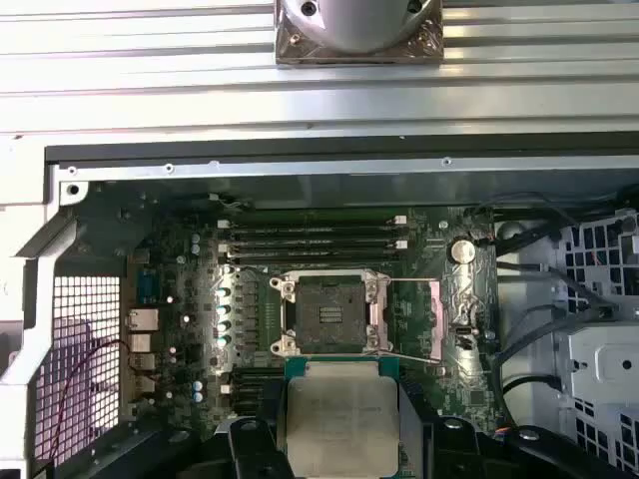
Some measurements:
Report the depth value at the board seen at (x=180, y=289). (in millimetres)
That's 341 mm.
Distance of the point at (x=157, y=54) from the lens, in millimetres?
Around 378 mm.
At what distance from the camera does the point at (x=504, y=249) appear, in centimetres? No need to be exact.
Estimated at 35 cm.
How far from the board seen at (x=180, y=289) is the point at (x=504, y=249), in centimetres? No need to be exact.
approx 29 cm
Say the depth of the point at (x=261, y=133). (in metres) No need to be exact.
Maybe 0.37 m.
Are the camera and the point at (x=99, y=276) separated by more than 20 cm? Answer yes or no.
yes
